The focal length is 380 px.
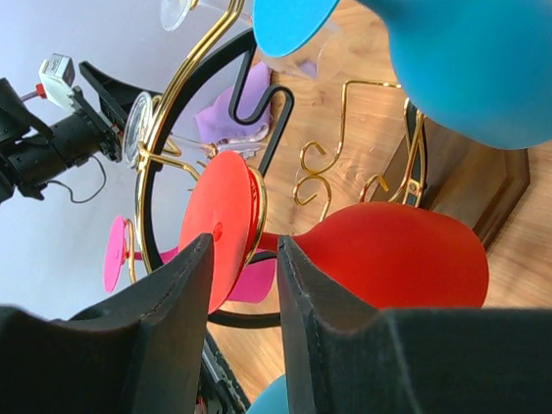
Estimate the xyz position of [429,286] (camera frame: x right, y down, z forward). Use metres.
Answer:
(0.082, 0.043, 0.208)

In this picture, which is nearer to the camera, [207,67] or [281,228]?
[207,67]

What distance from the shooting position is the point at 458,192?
360 mm

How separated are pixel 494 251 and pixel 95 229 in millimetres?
759

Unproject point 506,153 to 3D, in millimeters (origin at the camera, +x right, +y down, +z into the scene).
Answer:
(199, -46, 334)

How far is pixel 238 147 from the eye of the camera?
698mm

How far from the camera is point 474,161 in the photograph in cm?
35.4

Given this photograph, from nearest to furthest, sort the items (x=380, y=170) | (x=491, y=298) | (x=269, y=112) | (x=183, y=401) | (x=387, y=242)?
1. (x=183, y=401)
2. (x=387, y=242)
3. (x=491, y=298)
4. (x=380, y=170)
5. (x=269, y=112)

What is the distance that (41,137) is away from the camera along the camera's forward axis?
0.44 metres

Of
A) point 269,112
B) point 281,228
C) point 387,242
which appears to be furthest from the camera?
point 269,112

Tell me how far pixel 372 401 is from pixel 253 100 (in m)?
0.69

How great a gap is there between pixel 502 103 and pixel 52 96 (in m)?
0.52

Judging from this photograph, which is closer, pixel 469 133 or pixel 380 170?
pixel 469 133

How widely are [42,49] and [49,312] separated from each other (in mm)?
556

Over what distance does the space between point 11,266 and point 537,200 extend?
888mm

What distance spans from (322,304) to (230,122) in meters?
0.67

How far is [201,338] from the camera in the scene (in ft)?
0.38

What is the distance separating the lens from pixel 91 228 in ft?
2.68

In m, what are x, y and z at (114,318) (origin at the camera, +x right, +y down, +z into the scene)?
(-0.030, 0.021, 0.070)

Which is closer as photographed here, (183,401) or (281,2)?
(183,401)

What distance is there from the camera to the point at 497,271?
1.099ft

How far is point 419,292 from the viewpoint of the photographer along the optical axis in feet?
0.67

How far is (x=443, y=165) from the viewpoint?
37.8 cm
